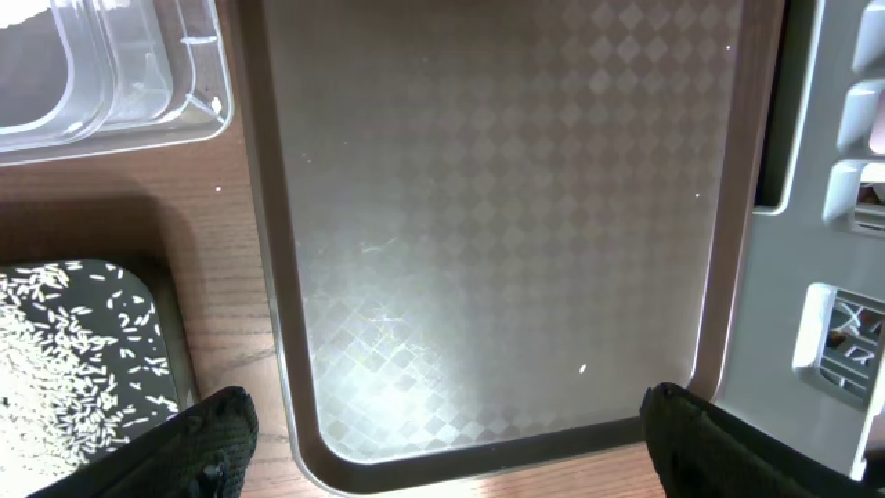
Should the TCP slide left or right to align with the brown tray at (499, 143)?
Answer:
Right
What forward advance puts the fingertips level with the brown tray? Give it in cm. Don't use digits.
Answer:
Nineteen centimetres
